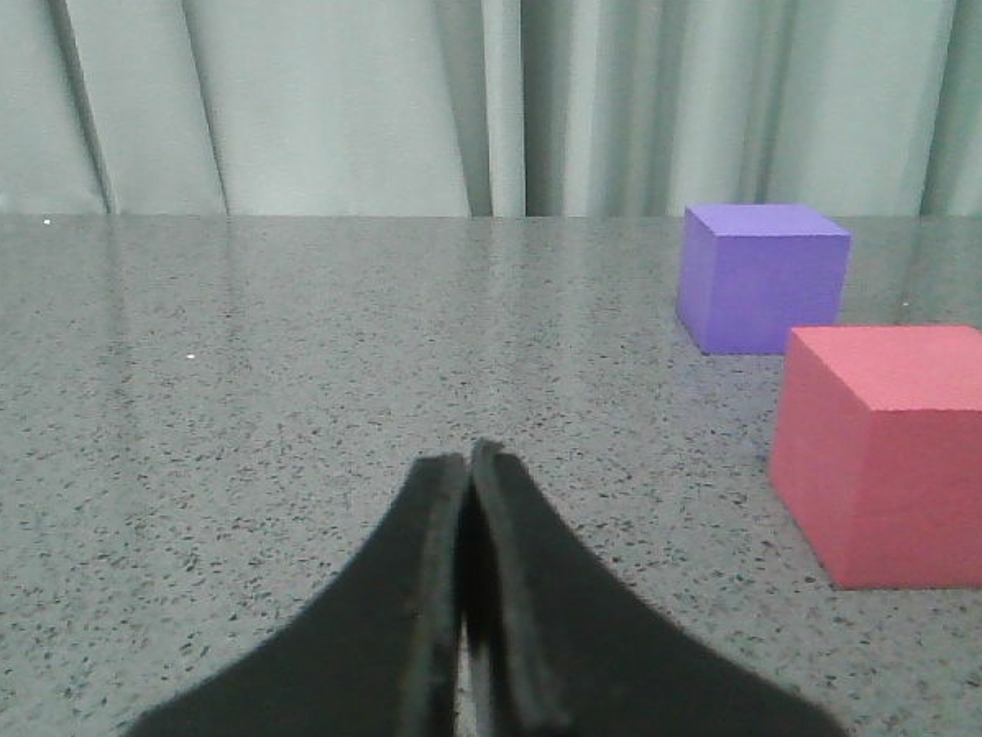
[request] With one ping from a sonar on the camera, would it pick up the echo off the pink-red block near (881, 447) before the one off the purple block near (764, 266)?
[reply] yes
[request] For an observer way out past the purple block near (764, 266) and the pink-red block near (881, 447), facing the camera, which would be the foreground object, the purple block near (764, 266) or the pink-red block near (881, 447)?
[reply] the purple block
